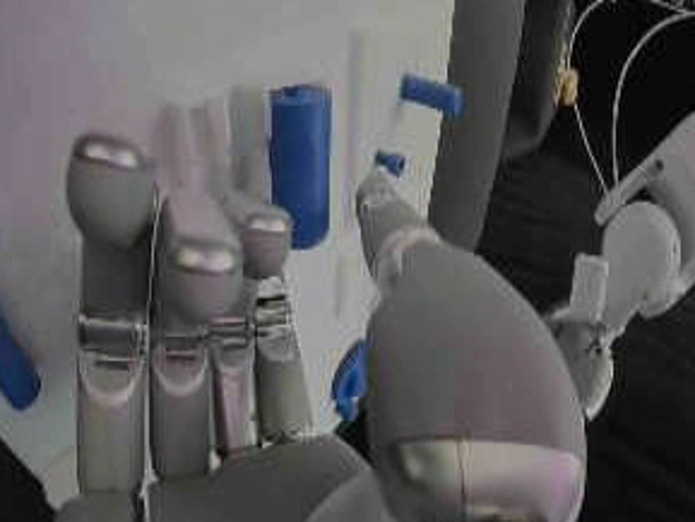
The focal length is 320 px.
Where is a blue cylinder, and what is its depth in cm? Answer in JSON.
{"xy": [301, 114], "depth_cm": 12.4}
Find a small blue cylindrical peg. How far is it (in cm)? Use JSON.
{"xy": [434, 95], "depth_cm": 19.4}
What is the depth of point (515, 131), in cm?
118.9
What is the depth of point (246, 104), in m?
0.135
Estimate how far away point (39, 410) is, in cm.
10.3
